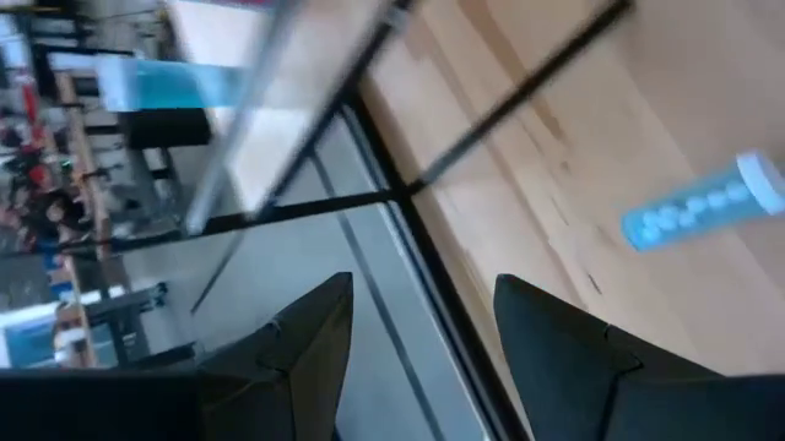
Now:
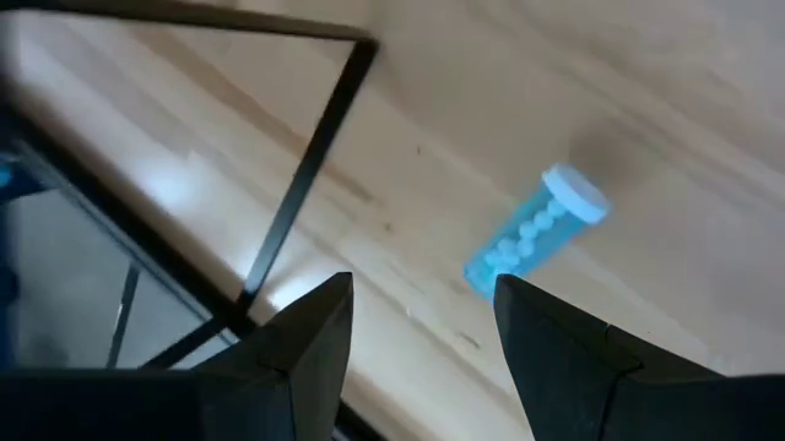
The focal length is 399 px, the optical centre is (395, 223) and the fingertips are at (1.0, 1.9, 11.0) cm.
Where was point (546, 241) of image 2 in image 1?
[711, 217]
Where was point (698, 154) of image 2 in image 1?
out of view
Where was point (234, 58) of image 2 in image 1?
out of view
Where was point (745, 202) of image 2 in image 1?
out of view
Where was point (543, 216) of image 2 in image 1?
[718, 195]
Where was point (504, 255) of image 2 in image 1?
[663, 218]
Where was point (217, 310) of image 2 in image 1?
[392, 186]
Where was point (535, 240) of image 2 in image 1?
[699, 214]
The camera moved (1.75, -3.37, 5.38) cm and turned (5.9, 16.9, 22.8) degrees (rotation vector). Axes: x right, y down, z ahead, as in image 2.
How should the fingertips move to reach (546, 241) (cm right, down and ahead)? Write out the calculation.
Same point in image 1: (711, 217)
Lens distortion: small
With the camera's turn undone = (711, 217) rotated by (-5.9, -16.9, -22.8) degrees = (538, 174)
Parallax in y = 174 - 241 = -67 px
Pixels from centre = 174 - 223 = -49 px
Depth = (focal length * move down - pixels from centre * move ahead) / parallax = (399 * (-3.37) - (-49) * 5.38) / (-67) = (-1344.63 - (-263.62)) / (-67) = -1081.01 / (-67) = 16.1 cm
Right of the camera = (x - centre x) * depth / focal length = (546 - 395) * 16.1 / 399 = 6.1 cm
Down from the camera = (y - centre y) * depth / focal length = (241 - 223) * 16.1 / 399 = 0.7 cm
From the fingertips = (right, down, depth) - fingertips = (6.1, 0.7, 16.1) - (1.0, 1.9, 11.0) = (5.1, -1.2, 5.1) cm
Between the fingers? no
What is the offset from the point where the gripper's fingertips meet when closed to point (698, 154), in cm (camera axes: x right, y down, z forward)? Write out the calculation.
Same point in image 1: out of view, so can't triangulate
Depth by eye ≈ 13.8 cm
Right of the camera ≈ 10.7 cm
Down from the camera ≈ -2.4 cm
From the fingertips = (right, down, depth) - fingertips = (10.7, -2.4, 13.8) - (1.0, 1.9, 11.0) = (9.7, -4.3, 2.8) cm
Between the fingers? no
